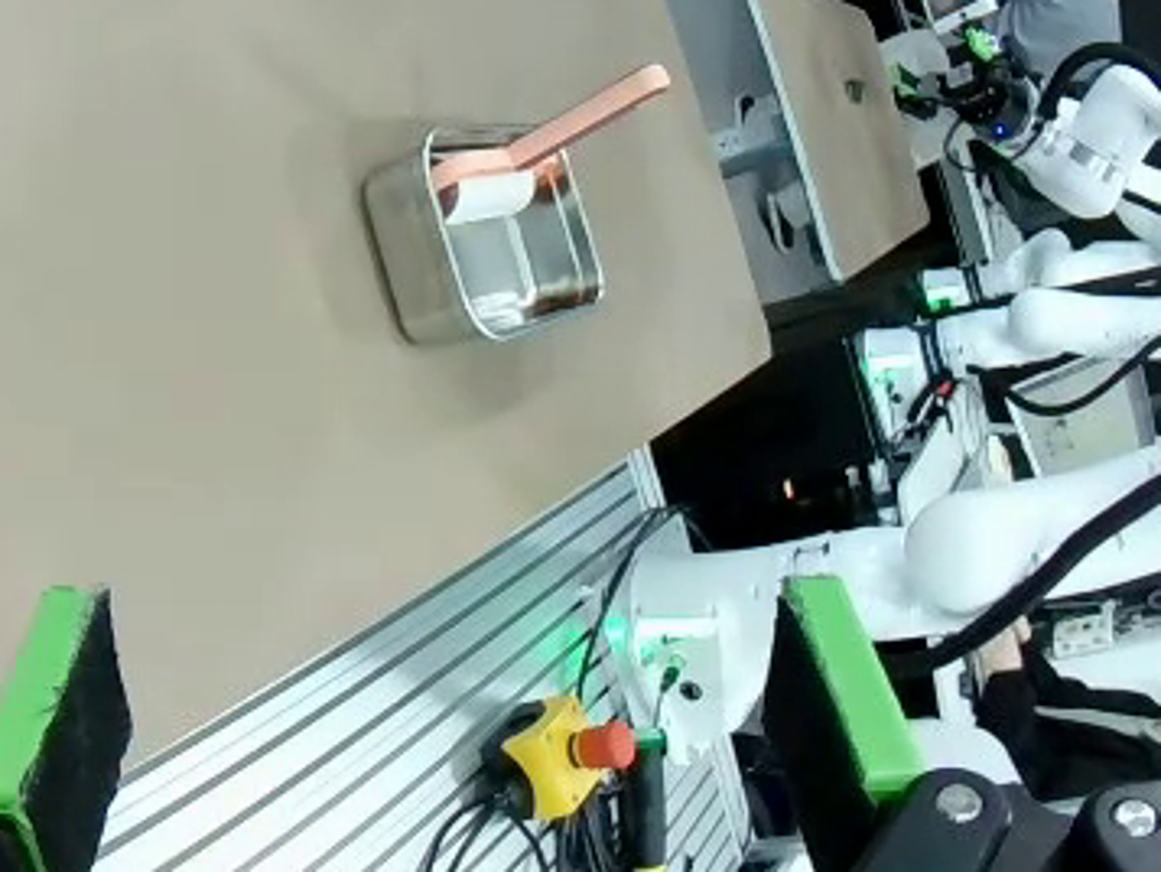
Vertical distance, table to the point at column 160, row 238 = 0cm
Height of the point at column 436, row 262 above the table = 4cm
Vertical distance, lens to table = 39cm
